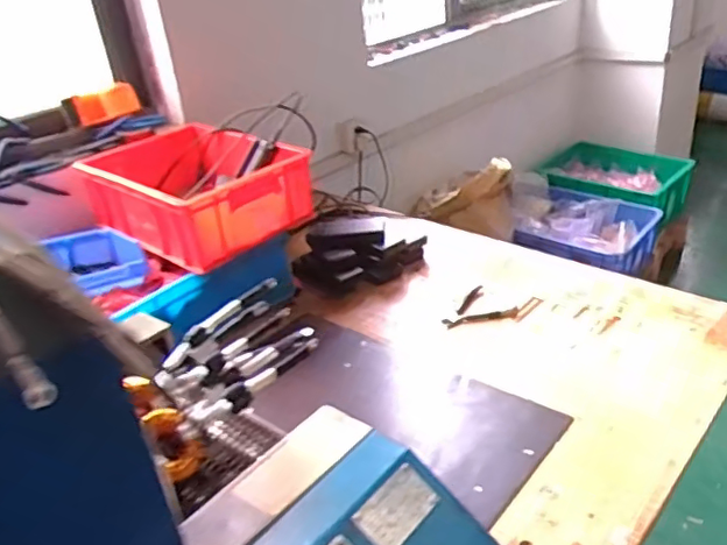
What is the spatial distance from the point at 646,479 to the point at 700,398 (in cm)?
19.8

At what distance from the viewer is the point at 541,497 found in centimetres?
86.3

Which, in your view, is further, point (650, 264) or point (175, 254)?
point (650, 264)

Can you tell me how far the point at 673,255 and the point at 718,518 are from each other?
1322mm

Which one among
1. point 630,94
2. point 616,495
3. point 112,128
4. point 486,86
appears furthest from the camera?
point 630,94

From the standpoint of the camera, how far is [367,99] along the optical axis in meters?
1.826

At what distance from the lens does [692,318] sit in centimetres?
114.9

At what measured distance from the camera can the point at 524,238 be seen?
87.94 inches

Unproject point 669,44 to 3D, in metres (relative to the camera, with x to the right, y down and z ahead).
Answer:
(1.175, -0.875, 2.490)

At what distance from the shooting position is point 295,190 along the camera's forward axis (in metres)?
1.212

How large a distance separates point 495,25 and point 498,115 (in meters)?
0.311

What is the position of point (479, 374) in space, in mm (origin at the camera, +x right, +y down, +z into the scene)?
(197, 173, 1107)

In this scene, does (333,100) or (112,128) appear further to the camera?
(333,100)

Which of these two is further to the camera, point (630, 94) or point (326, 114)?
point (630, 94)

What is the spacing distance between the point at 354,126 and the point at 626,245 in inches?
39.08

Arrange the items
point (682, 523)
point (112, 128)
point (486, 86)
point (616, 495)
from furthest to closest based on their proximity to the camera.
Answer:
1. point (486, 86)
2. point (682, 523)
3. point (112, 128)
4. point (616, 495)

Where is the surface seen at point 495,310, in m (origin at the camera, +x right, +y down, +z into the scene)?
(0.252, 0.072, 1.243)

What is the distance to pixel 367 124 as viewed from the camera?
1861 mm

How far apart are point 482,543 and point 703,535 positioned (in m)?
1.233

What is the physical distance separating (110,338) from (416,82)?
5.675 feet

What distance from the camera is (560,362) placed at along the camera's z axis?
110.9cm

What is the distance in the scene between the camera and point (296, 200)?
1218 mm

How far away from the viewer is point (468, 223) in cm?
196.1
